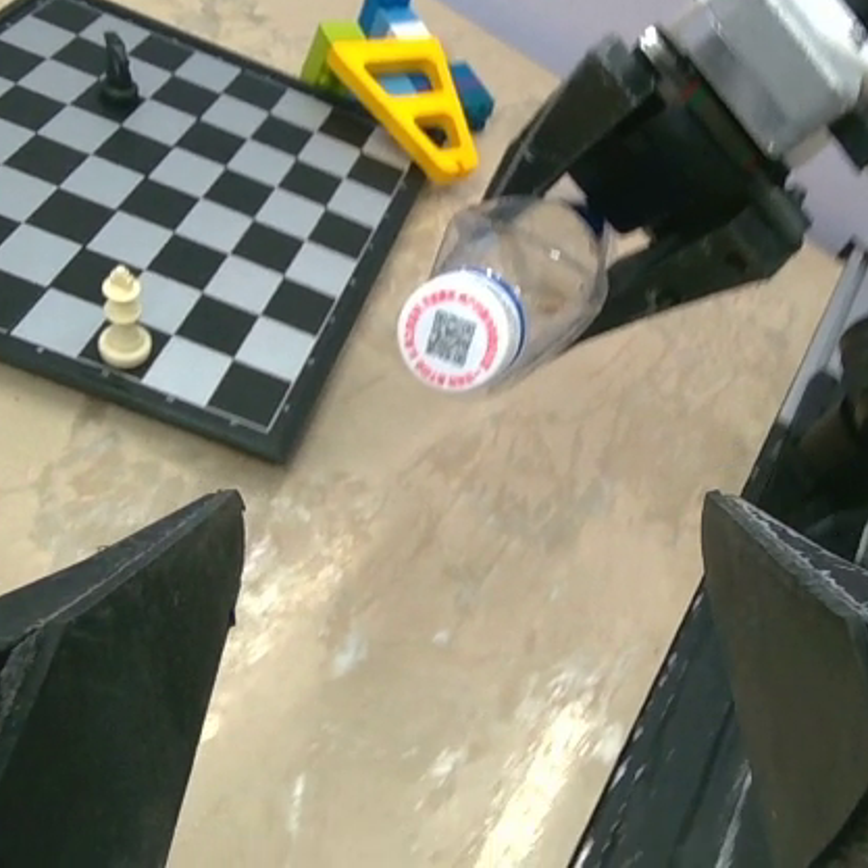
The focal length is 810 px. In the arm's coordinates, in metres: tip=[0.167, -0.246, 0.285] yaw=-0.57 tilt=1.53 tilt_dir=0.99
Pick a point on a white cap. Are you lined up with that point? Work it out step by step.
White cap: pixel (463, 321)
Where the gripper would land if it went straight down: (305, 814)
Error right in the picture ≈ 0.001 m
Error up in the picture ≈ 0.060 m
Picture right, in the arm's axes = (cos(yaw), sin(yaw)) = (cos(-0.57), sin(-0.57)) = (0.842, -0.540)
Picture up, in the arm's axes = (-sin(yaw), cos(yaw)) = (0.540, 0.842)
Move = error right * picture right + error up * picture up = 0.001 * (0.842, -0.540) + 0.060 * (0.540, 0.842) = (0.033, 0.050) m
New position = tip + move = (0.167, -0.246) + (0.033, 0.050) = (0.200, -0.196) m
Length of the move = sqrt(0.033^2 + 0.050^2) = 0.060 m
Lined up (within 0.02 m)? 0.060 >= 0.02, so no
